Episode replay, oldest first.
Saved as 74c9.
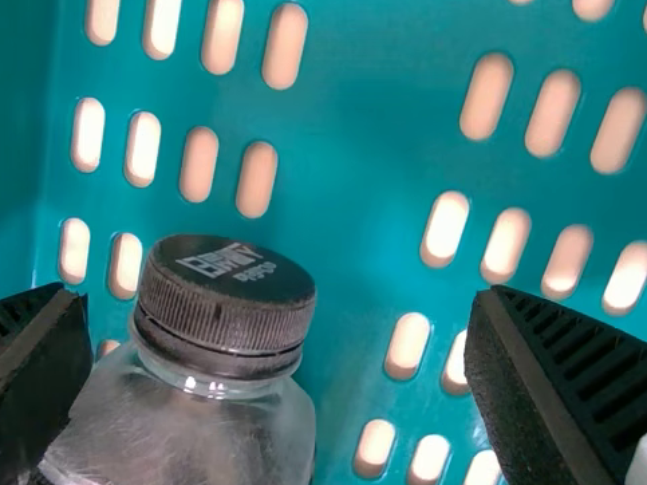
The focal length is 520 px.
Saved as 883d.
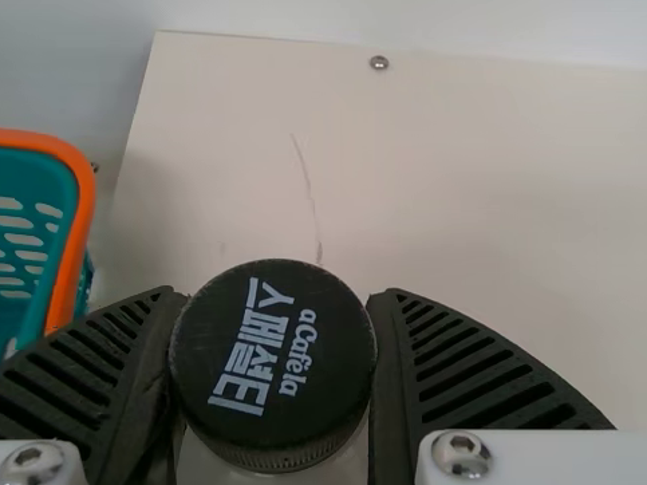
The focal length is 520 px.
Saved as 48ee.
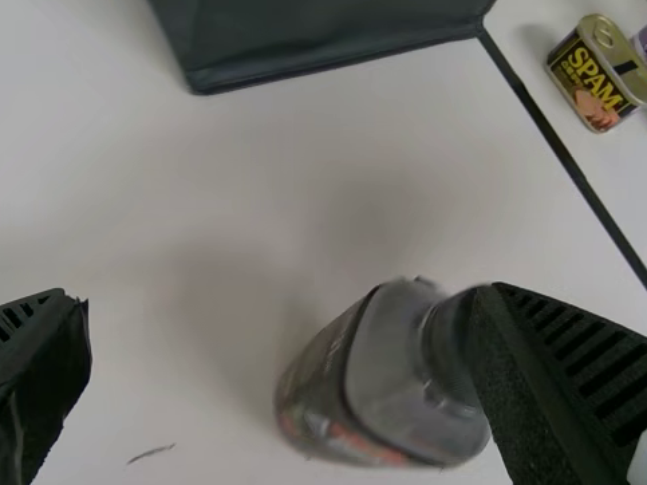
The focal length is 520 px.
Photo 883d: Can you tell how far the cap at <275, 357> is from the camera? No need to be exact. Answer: About 10 cm.
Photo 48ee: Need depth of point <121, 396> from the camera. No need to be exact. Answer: I'd say 26 cm.
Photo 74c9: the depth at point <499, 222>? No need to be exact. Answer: Approximately 15 cm.
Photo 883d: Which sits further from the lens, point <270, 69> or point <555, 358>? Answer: Point <270, 69> is the more distant one.
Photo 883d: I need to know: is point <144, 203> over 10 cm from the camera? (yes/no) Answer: yes
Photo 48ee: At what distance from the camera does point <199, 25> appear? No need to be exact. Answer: That's 31 cm.
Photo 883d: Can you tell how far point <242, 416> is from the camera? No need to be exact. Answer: Looks like 9 cm.
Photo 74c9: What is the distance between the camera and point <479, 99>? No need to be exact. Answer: Roughly 14 cm.
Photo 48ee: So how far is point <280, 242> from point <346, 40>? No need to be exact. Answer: ~16 cm
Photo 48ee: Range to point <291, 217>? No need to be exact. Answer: Point <291, 217> sits about 34 cm away.
